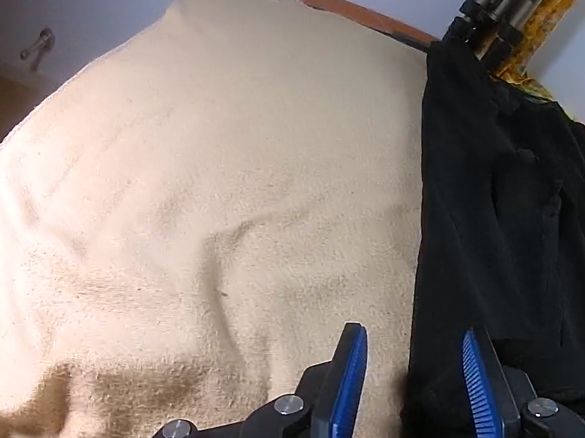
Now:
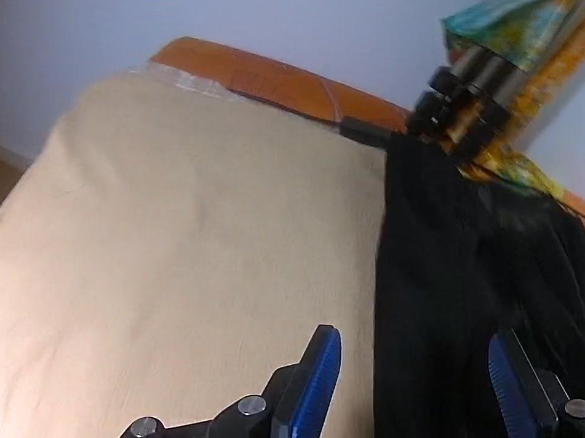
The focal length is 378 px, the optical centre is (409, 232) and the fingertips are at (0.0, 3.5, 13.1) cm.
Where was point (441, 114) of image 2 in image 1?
[470, 34]
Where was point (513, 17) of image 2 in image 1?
out of view
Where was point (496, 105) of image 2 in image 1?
[511, 27]
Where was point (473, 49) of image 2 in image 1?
out of view
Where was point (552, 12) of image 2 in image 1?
out of view
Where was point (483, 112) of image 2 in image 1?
[501, 33]
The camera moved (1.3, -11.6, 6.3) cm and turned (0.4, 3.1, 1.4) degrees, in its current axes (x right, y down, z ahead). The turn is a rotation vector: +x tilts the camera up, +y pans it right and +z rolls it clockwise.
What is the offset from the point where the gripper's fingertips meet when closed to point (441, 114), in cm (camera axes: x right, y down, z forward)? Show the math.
Same point in image 1: (470, 34)
Lens distortion: too large to triangulate
Depth: about 31.8 cm
Right of the camera: about 2.8 cm
Down from the camera: about -10.3 cm
From the fingertips = (right, down, depth) - fingertips = (2.8, -10.3, 31.8) - (0.0, 3.5, 13.1) = (2.8, -13.8, 18.7) cm
Between the fingers? no
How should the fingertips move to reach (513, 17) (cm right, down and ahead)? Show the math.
Same point in image 1: out of view, so can't triangulate
Depth: about 23.3 cm
Right of the camera: about 7.5 cm
Down from the camera: about -15.6 cm
From the fingertips = (right, down, depth) - fingertips = (7.5, -15.6, 23.3) - (0.0, 3.5, 13.1) = (7.5, -19.1, 10.2) cm
Between the fingers? no
